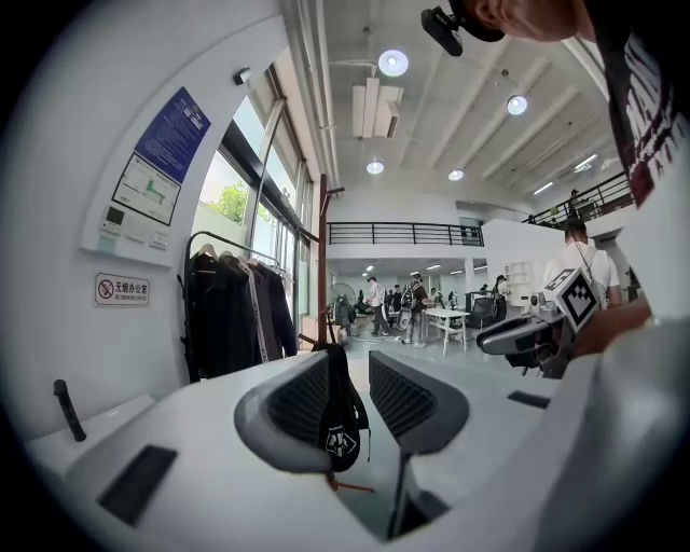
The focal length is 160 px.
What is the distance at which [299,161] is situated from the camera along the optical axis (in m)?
3.44

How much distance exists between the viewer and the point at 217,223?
116.7 centimetres

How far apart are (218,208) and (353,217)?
171.37 inches

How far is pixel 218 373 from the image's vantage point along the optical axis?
60.7 cm

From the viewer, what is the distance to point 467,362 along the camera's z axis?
6.683 ft

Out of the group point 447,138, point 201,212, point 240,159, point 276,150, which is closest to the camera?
point 201,212

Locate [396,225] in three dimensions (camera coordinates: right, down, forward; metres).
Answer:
(1.614, -1.592, 5.086)

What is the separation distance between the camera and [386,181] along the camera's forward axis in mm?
5083

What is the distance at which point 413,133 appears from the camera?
3436mm

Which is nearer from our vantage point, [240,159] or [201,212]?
[201,212]

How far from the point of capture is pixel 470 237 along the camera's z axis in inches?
198.26

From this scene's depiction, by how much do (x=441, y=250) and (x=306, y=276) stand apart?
4.36m

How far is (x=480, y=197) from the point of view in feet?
15.66

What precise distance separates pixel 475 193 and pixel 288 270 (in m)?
6.87

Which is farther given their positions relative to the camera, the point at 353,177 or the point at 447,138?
the point at 353,177

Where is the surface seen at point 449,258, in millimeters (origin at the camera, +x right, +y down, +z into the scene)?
(3417, -542, 4917)

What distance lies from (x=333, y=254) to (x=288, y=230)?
2.31 m

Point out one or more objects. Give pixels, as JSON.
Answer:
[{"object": "backpack", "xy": [342, 424]}]
